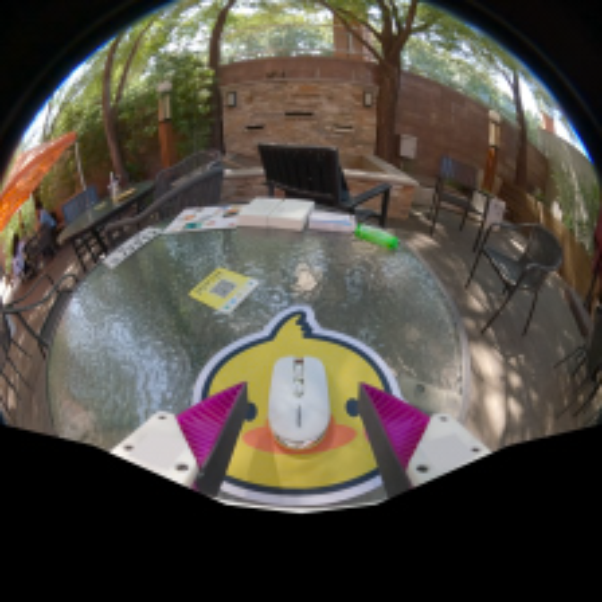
Q: Compute the depth of the point at <259, 248> in camera coordinates. In m, please. Digits only.
A: 0.443
Q: Along the viewing direction, how far away is the point at <235, 224>, in m? Digits only.
A: 0.519
Q: Tell me how far into the scene the point at <280, 348> sits, measured from the camera. In m, please. Digits only.
A: 0.277
Q: I want to know how far the point at <135, 243> is from the camera. In m, please. Digits only.
A: 0.481
